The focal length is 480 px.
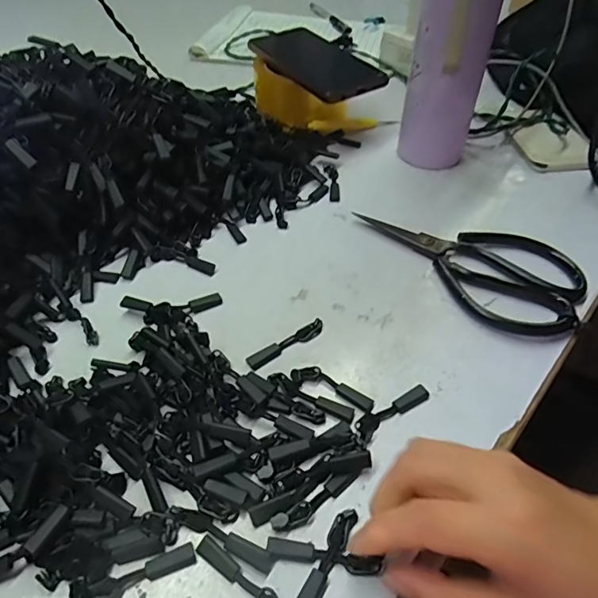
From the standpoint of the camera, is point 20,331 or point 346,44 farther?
point 346,44

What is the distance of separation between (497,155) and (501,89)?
0.15 metres

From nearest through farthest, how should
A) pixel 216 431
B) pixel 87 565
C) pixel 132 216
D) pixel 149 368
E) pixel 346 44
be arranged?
pixel 87 565 → pixel 216 431 → pixel 149 368 → pixel 132 216 → pixel 346 44

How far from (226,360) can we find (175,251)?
0.378ft

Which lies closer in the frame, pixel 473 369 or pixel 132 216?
pixel 473 369

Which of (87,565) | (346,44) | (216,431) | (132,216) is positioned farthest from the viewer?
(346,44)

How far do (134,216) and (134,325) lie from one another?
0.10 m

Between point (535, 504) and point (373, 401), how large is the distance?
0.387ft

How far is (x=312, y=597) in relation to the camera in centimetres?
22.4

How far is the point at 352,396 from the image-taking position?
0.970ft

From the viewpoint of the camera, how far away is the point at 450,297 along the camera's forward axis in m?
0.35

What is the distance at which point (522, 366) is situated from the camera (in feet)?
1.03

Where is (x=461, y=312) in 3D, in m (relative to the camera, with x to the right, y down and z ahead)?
(0.117, 0.010, 0.343)

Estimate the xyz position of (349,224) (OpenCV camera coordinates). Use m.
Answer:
(0.043, -0.065, 0.412)

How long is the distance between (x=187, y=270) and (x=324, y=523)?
8.45 inches

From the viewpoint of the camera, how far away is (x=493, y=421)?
0.29 meters

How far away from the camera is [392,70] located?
23.57 inches

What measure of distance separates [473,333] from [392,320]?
2.20 inches

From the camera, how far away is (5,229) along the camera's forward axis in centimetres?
33.0

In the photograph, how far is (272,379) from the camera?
303mm

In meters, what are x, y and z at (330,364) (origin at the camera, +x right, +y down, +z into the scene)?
(0.021, 0.043, 0.316)

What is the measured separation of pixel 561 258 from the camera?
0.37 m
